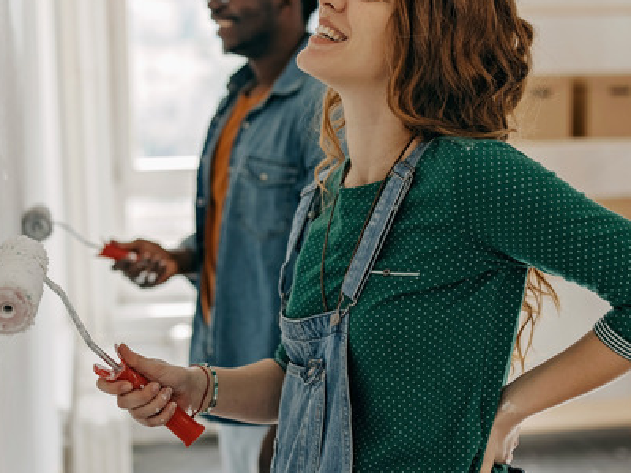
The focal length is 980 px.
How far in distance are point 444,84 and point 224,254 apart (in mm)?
801

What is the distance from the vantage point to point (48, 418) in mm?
2035

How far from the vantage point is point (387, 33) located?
1079 mm

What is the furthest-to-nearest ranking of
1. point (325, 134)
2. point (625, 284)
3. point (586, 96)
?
point (586, 96), point (325, 134), point (625, 284)

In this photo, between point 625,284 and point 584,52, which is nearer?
point 625,284

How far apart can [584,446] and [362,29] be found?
2927 millimetres

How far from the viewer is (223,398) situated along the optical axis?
3.86 feet

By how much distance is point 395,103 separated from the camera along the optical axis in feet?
3.49

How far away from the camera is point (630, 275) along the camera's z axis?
0.96 m

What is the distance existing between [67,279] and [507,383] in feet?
8.45

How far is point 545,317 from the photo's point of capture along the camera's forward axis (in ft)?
11.3

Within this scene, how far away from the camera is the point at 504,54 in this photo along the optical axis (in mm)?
1063

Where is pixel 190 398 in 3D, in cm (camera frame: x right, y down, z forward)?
(-15, 19, 113)

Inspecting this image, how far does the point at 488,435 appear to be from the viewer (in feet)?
3.46

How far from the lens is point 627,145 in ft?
12.7

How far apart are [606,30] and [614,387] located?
1402 millimetres

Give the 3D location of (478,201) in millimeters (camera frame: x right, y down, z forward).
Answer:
(161, -35, 985)

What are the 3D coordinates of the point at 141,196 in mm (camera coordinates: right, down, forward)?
(-675, -156, 3751)

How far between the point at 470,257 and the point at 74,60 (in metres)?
2.71

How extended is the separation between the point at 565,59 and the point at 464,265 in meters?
2.97

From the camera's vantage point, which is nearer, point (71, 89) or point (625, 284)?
point (625, 284)

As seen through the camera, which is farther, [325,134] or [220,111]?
[220,111]

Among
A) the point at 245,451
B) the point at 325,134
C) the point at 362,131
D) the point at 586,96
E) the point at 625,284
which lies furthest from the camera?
the point at 586,96
